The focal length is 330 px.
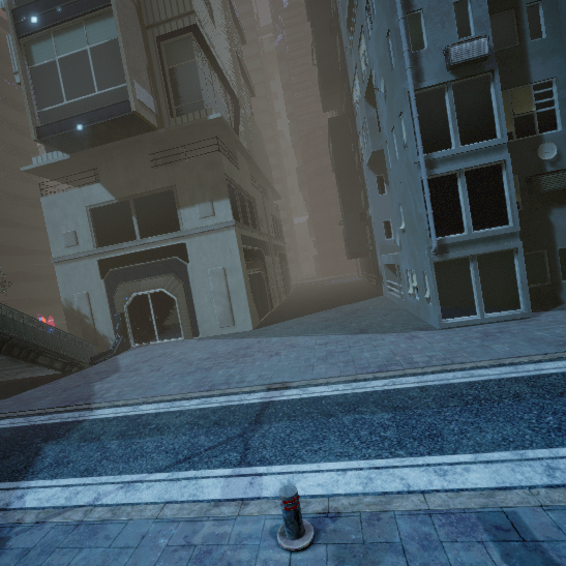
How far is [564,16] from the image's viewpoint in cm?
1242

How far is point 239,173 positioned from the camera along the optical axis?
22300 mm

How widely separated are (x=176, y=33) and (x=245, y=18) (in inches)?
2781

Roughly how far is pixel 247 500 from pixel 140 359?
41.9 feet

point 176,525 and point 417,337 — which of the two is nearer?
point 176,525

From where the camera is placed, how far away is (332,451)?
18.9ft

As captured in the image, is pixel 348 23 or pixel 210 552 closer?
pixel 210 552

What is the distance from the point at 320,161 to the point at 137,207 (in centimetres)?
4626

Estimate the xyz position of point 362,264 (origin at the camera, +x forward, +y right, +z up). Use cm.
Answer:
(3689, 864, 203)

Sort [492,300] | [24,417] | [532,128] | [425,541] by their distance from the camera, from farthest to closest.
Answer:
[532,128], [492,300], [24,417], [425,541]

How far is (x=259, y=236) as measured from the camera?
83.8 feet

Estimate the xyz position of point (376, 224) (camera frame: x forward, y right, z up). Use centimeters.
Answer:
(2257, 617, 394)

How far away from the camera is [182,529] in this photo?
14.6 feet

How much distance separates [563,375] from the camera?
7.36m

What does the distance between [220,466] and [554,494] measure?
474cm

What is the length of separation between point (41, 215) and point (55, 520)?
4398cm

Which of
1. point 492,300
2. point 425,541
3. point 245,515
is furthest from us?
point 492,300

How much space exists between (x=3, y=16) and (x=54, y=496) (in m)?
56.2

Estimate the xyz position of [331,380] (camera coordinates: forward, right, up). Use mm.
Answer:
(9109, 1307, -2663)

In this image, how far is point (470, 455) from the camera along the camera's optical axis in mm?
5138

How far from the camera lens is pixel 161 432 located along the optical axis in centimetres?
756

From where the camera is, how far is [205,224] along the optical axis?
18.8m

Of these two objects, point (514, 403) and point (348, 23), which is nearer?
point (514, 403)
